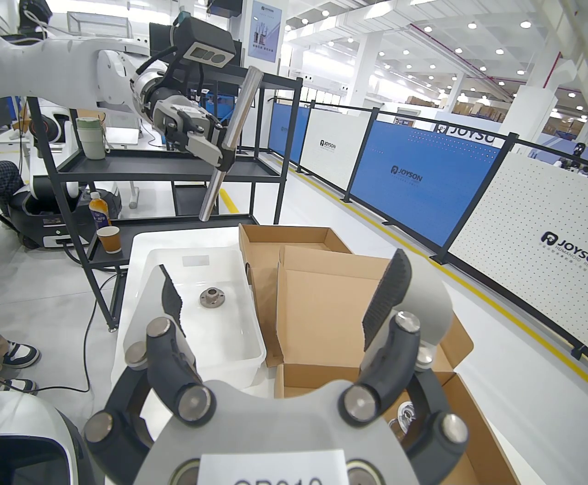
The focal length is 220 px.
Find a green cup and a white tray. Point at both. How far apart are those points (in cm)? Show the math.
Green cup: pixel (90, 137), depth: about 81.6 cm
White tray: pixel (225, 334), depth: about 41.9 cm
Gap in the image plane: about 86.8 cm
Depth gap = 81.6 - 41.9 = 39.7 cm
Straight-line distance = sqrt(gap in the image plane^2 + depth gap^2) = sqrt(86.8^2 + 39.7^2) = 95.4 cm
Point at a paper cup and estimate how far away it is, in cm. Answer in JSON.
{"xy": [111, 238], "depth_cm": 98.3}
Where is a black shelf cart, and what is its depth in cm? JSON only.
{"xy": [161, 168], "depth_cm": 85.5}
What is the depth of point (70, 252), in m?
1.470
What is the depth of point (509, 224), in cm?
152.1
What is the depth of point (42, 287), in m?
1.194
